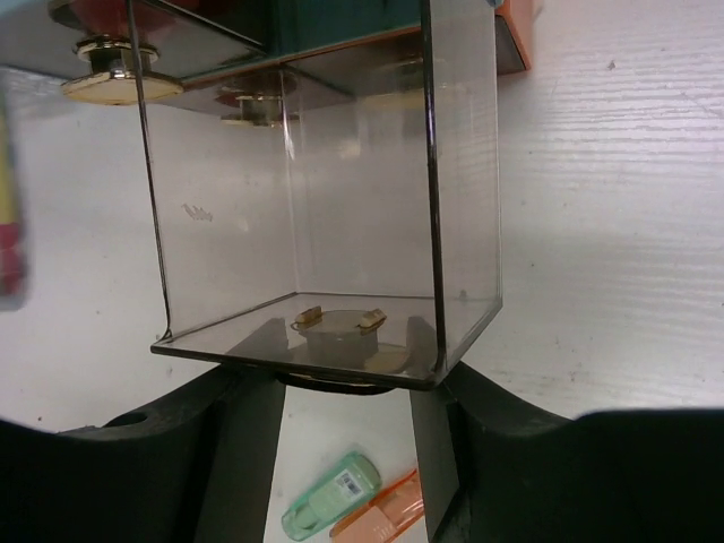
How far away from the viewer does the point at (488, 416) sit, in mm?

73

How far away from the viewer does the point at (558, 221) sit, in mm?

200

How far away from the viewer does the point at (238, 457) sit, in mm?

91

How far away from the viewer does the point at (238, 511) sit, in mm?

90

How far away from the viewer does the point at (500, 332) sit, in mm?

219

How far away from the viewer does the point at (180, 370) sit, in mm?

327

